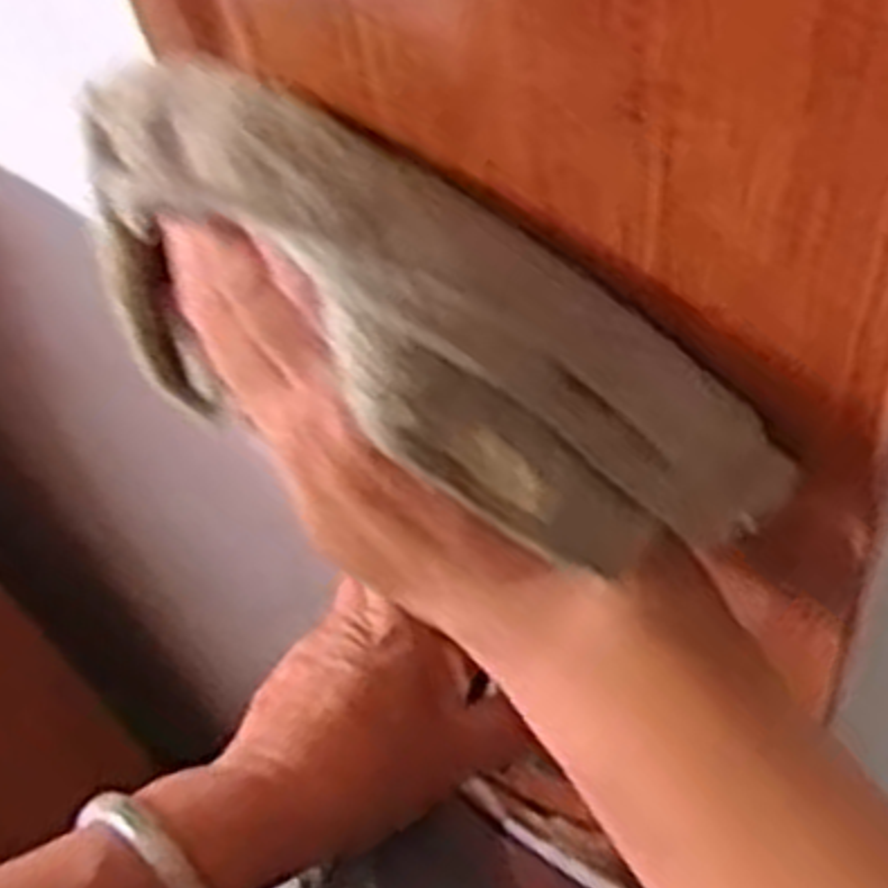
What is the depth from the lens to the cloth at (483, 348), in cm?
40.2
